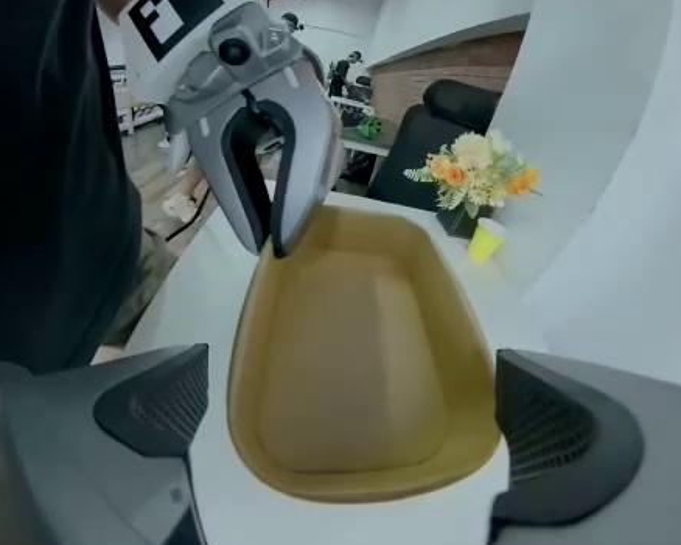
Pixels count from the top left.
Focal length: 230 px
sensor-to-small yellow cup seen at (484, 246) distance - 0.44 meters
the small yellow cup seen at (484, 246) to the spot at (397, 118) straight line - 2.14 meters
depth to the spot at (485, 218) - 0.48 meters
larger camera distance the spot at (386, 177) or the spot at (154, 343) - The spot at (386, 177)
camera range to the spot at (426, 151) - 0.85 meters
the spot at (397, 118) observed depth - 1.98 meters
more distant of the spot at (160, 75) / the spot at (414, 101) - The spot at (414, 101)
